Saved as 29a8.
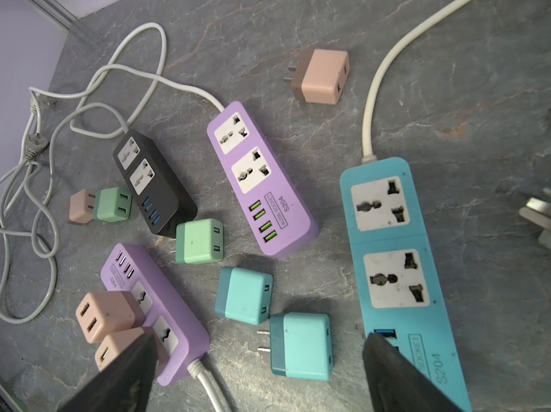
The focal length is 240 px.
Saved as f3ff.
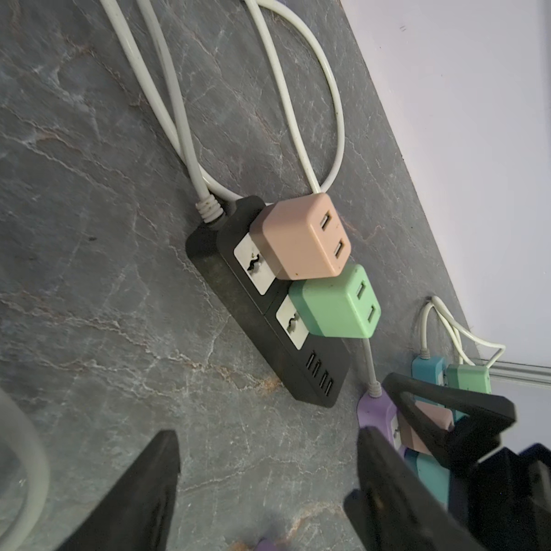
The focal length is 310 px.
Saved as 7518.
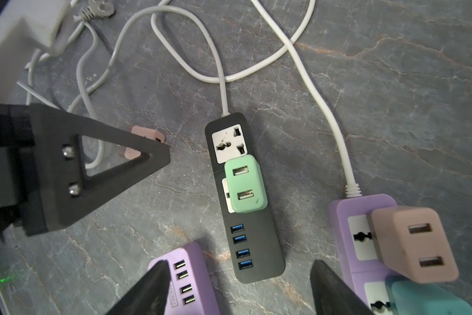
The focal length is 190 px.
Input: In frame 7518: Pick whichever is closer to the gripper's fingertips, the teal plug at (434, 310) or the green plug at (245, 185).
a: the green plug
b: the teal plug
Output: a
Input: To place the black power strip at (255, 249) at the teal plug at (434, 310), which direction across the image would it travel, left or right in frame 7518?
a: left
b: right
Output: b
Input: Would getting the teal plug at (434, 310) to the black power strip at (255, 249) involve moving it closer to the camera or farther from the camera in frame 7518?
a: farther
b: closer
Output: a
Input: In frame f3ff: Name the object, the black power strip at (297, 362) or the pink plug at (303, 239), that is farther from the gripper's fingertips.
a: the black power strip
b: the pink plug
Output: a
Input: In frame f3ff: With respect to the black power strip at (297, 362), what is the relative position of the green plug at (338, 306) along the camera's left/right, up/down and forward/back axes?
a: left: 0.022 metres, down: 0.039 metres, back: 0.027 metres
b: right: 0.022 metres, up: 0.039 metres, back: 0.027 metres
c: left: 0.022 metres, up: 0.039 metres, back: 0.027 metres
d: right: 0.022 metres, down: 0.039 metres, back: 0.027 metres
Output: b
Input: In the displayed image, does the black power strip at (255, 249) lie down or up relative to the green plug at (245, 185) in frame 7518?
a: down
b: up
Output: a
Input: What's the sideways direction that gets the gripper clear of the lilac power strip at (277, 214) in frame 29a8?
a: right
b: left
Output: b
